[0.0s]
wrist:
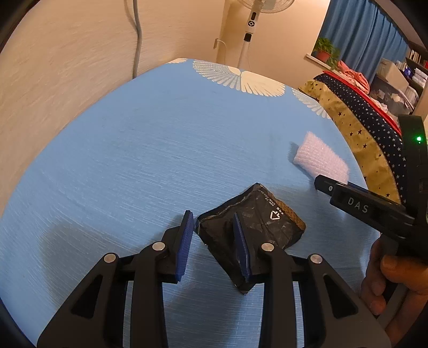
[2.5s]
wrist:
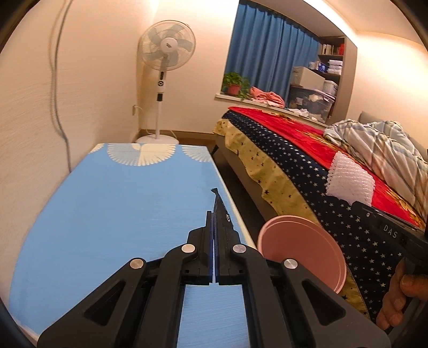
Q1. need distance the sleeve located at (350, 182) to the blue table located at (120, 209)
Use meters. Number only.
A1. 0.418

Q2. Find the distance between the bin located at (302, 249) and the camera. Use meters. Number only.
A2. 0.403

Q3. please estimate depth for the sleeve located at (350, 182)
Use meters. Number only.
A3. 0.163

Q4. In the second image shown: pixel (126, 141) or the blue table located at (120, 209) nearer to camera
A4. blue table located at (120, 209)

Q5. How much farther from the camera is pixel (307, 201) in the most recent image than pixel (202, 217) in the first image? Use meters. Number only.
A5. 0.315

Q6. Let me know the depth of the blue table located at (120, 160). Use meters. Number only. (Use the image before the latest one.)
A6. 0.145

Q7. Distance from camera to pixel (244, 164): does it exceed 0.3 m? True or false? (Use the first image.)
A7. false

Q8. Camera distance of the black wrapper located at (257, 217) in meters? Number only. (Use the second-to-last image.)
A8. 0.135

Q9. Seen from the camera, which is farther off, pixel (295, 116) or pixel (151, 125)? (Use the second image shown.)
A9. pixel (295, 116)

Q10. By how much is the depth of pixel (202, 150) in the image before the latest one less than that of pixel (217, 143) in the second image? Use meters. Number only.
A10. 1.136

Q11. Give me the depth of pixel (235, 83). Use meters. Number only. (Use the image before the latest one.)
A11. 0.347

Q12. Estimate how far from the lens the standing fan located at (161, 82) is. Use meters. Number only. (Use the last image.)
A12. 1.160

